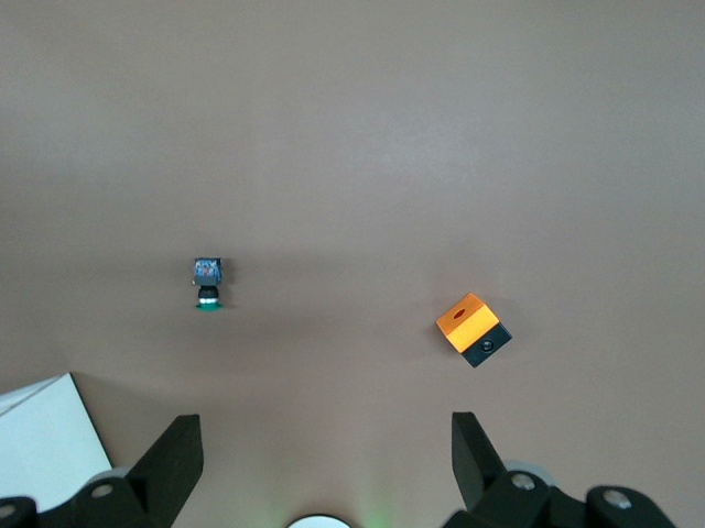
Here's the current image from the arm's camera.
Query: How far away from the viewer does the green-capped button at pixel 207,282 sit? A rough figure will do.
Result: 62 cm
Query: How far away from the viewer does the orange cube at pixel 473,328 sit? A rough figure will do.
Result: 59 cm
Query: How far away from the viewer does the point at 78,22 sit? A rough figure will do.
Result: 59 cm
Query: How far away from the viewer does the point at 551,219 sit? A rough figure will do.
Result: 64 cm
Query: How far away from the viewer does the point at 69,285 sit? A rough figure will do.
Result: 65 cm
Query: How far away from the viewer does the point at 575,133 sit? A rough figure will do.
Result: 62 cm
